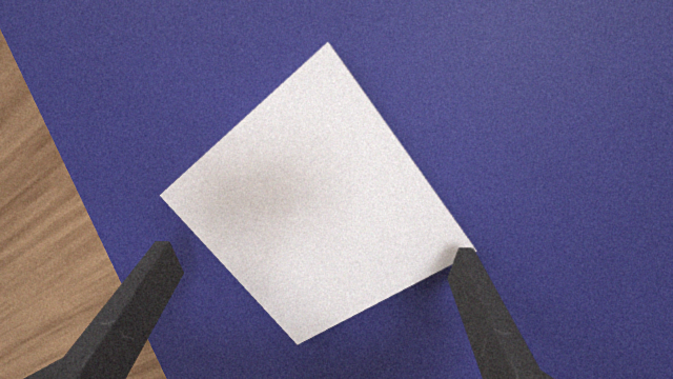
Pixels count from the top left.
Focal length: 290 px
Prompt: Hey, which is nearer the camera, point column 527, row 186 or point column 24, row 292?
(A) point column 24, row 292
(B) point column 527, row 186
Response: (B) point column 527, row 186

Prompt: From the tile at column 317, row 203, how far is point column 648, row 55?
(A) 0.121 metres
(B) 0.255 metres
Response: (A) 0.121 metres

Prompt: In this picture, how far from the camera is the tile at column 317, row 203?
(A) 0.226 metres
(B) 0.118 metres
Response: (B) 0.118 metres

Prompt: What's the as-the-crow-flies distance from point column 315, row 188 to point column 212, row 218?
(A) 0.101 metres
(B) 0.050 metres
Response: (B) 0.050 metres

Prompt: Identify whichever of point column 317, row 65 and point column 212, row 218 lies farther from the camera.
(A) point column 212, row 218
(B) point column 317, row 65
Response: (A) point column 212, row 218

Prompt: What's the distance to point column 204, row 25 from the camera position?
(A) 0.051 metres
(B) 0.230 metres
(C) 0.491 metres
(D) 0.108 metres
Response: (D) 0.108 metres

